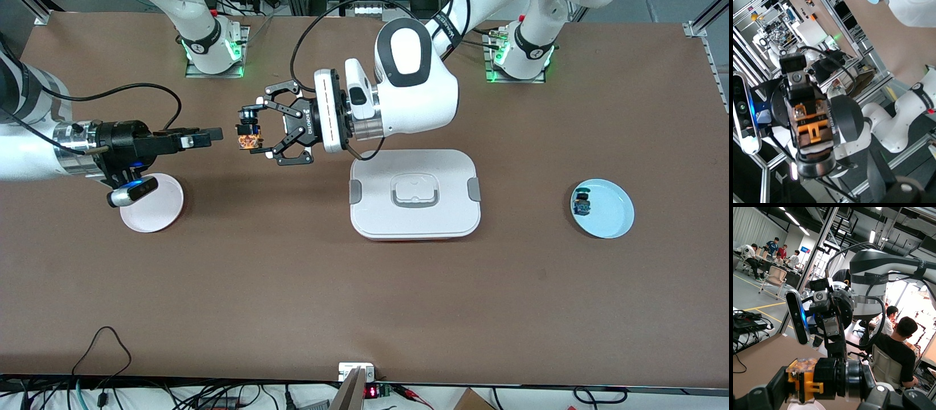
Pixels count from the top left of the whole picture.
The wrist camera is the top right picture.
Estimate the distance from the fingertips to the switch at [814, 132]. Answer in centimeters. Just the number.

8.9

